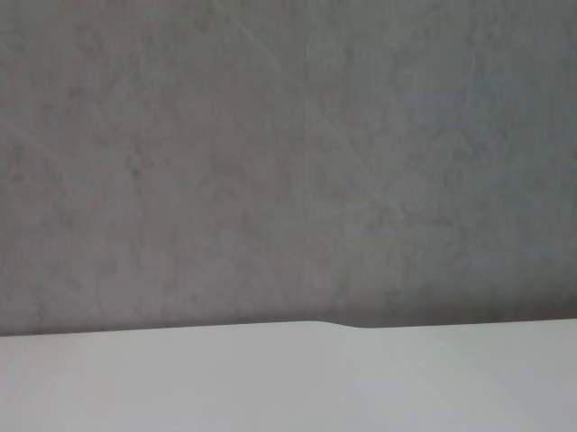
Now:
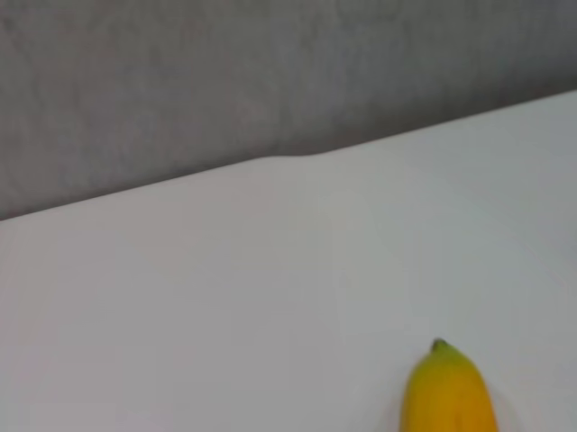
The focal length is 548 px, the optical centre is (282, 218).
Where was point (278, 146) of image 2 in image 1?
[332, 311]
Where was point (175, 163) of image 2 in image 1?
[238, 309]
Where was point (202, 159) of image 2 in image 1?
[262, 310]
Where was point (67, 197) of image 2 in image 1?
[138, 322]
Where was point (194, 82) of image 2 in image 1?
[270, 243]
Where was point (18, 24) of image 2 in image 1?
[143, 176]
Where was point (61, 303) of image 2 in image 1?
[115, 418]
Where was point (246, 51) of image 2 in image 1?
[319, 226]
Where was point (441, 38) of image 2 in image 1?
[492, 244]
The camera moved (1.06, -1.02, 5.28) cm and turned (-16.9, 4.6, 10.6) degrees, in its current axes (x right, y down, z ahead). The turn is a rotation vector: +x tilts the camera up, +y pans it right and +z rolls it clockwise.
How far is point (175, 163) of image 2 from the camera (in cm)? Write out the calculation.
In image 1: (238, 309)
Lens distortion: small
With the camera's turn undone = (238, 309) rotated by (16.9, -4.6, -10.6) degrees = (196, 158)
Shift in x = 196 - 175 = 21 px
Pixels from centre = 196 - 282 = -86 px
Depth = (focal length * move right - pixels from centre * move ahead) / shift = (548 * 1.06 - (-86) * 5.28) / 21 = (580.88 - (-454.08)) / 21 = 1034.96 / 21 = 49.3 cm
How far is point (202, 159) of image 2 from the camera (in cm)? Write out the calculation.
In image 1: (262, 310)
Lens distortion: small
With the camera's turn undone = (262, 310) rotated by (16.9, -4.6, -10.6) degrees = (220, 154)
Shift in x = 220 - 202 = 18 px
Pixels from centre = 220 - 282 = -62 px
Depth = (focal length * move right - pixels from centre * move ahead) / shift = (548 * 1.06 - (-62) * 5.28) / 18 = (580.88 - (-327.36)) / 18 = 908.24 / 18 = 50.5 cm
